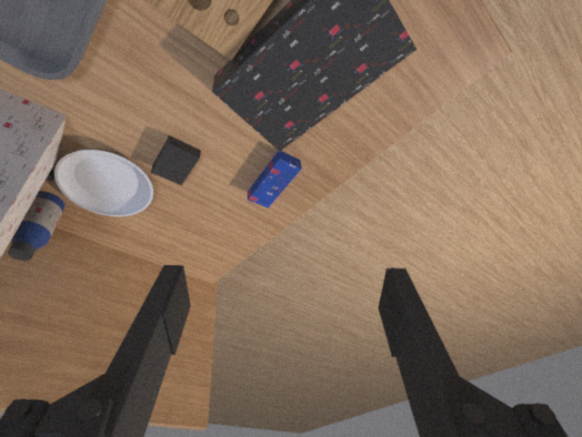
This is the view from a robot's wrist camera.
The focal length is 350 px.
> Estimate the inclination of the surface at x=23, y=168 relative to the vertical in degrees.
0
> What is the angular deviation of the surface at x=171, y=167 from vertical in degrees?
90
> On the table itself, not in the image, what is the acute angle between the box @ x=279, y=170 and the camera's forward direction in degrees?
37
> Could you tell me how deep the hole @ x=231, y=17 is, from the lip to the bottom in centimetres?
0.9
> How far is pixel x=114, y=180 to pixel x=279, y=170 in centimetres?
26.1
